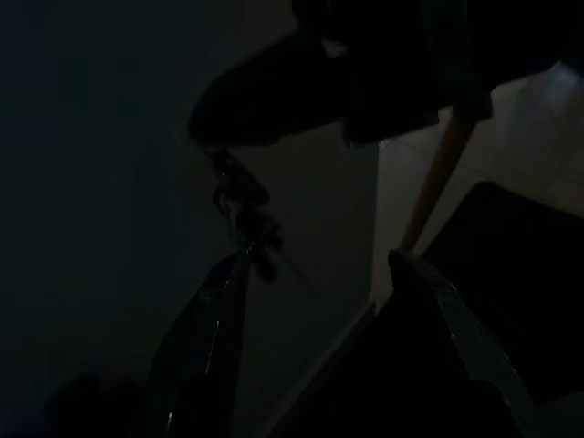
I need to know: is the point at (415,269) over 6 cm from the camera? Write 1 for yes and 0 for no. 1
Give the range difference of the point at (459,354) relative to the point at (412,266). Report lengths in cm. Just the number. -2.8
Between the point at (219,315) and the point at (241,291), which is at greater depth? point at (241,291)
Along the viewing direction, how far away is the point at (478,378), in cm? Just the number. 6.6
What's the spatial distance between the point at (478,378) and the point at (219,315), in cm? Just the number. 5.2
